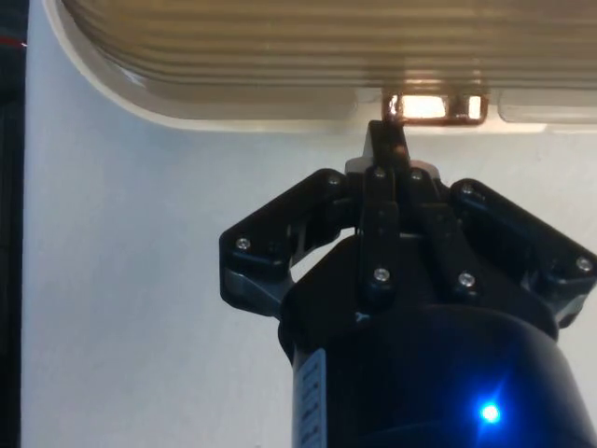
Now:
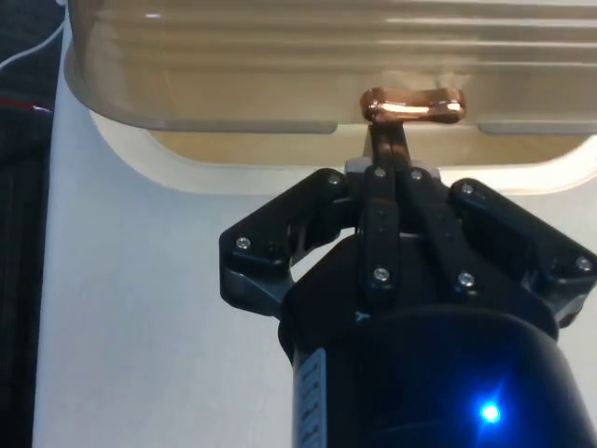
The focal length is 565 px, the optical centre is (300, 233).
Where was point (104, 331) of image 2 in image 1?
[93, 292]
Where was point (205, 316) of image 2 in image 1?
[204, 277]
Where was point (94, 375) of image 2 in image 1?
[84, 339]
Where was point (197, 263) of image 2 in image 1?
[193, 218]
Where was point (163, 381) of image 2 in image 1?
[159, 345]
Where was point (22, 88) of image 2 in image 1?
[9, 23]
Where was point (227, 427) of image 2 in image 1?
[229, 394]
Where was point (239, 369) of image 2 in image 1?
[241, 333]
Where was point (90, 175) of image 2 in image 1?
[70, 117]
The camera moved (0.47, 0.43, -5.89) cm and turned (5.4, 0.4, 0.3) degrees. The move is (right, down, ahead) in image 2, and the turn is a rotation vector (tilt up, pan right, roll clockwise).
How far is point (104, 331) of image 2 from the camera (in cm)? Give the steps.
Match in image 1: (93, 292)
Lens distortion: small
Without the rotation = (93, 292) rotated by (-5.4, -0.4, -0.3) degrees = (86, 348)
Parallax in x = 86 − 104 = -18 px
Pixels from centre = 86 − 300 = -214 px
Depth = (focal length × move right − pixels from centre × move ahead) / parallax = (565 × 0.47 − (-214) × (-5.89)) / (-18) = (265.55 − 1260.46) / (-18) = -994.91 / (-18) = 55.3 cm
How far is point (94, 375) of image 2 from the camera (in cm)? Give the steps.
Match in image 1: (84, 339)
Lens distortion: small
Without the rotation = (84, 339) rotated by (-5.4, -0.4, -0.3) degrees = (75, 397)
Parallax in y = 397 − 375 = 22 px
Pixels from centre = 397 − 233 = 164 px
Depth = (focal length × move down − pixels from centre × move ahead) / parallax = (565 × 0.43 − 164 × (-5.89)) / 22 = (242.95 − (-965.96)) / 22 = 1208.91 / 22 = 55.0 cm
